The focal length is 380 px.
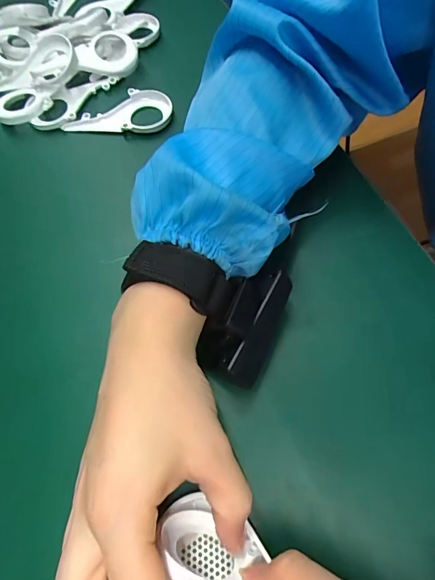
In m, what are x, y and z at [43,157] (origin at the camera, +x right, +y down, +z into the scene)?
(-0.159, -0.121, 0.343)

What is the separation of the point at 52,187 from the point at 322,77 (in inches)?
10.03

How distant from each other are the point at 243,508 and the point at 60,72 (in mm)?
368

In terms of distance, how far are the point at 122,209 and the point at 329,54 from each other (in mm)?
218

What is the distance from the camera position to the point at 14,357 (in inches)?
13.98

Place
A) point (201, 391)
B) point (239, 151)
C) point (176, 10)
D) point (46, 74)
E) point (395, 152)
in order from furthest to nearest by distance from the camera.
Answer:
point (395, 152) → point (176, 10) → point (46, 74) → point (239, 151) → point (201, 391)

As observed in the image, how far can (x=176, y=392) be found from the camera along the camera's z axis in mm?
178

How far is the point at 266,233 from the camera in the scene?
21.2cm

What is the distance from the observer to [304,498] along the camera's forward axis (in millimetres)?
216

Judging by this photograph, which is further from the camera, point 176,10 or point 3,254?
point 176,10

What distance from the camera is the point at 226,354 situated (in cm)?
21.1

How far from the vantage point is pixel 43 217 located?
1.190ft

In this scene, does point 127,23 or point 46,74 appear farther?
point 127,23

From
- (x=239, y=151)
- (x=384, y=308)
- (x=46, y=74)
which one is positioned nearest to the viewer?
(x=239, y=151)

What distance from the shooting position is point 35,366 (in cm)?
35.9

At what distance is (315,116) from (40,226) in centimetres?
26.9

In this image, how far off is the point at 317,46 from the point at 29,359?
346mm

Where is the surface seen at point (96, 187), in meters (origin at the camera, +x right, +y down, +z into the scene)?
(-0.114, -0.097, 0.355)

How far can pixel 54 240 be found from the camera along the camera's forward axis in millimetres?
368

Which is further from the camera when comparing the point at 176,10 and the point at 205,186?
the point at 176,10

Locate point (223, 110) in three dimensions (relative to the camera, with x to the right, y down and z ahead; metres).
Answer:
(0.003, -0.109, 0.230)

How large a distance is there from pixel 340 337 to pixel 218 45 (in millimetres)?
214

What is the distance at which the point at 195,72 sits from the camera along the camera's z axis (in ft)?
1.521
